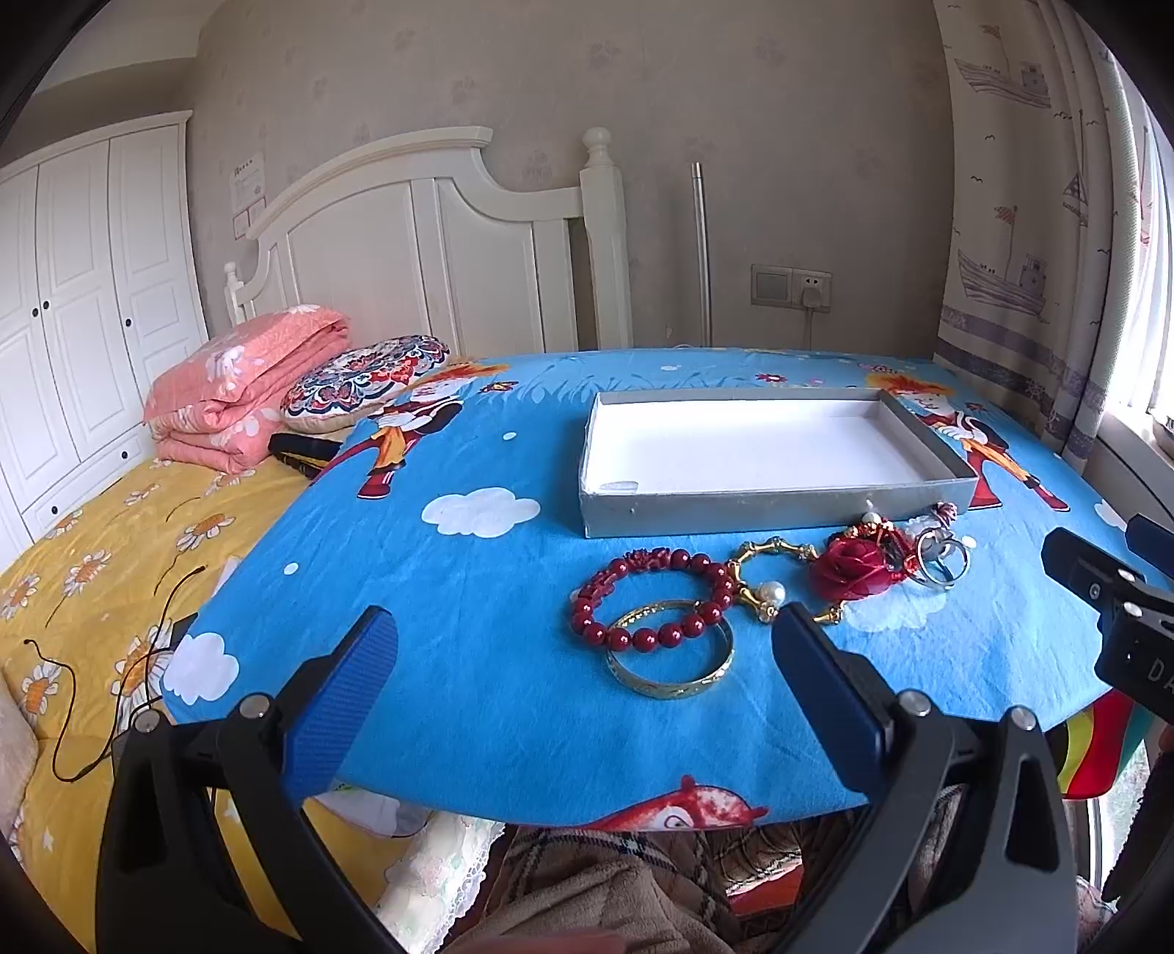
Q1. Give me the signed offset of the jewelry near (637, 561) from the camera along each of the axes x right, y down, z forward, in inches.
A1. (1.2, 1.7, 9.8)

